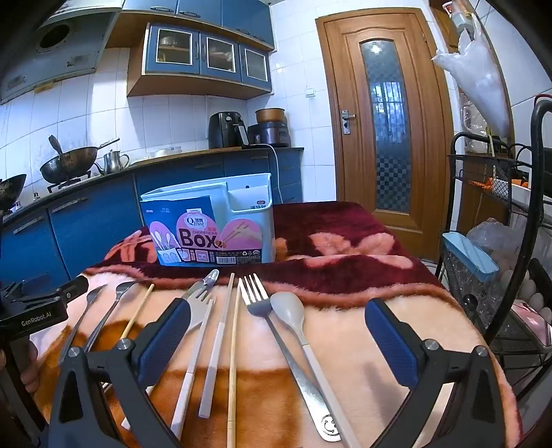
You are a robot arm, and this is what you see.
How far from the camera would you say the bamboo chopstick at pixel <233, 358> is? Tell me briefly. Maybe 137 millimetres.
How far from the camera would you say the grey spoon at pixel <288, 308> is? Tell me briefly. Maybe 176 millimetres.
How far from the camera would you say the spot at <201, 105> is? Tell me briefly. Maybe 1283 millimetres.
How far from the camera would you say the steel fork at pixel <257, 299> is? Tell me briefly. Maybe 204 millimetres.
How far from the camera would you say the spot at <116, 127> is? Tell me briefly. Maybe 848 millimetres.
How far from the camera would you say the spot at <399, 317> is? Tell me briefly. Maybe 154 millimetres.
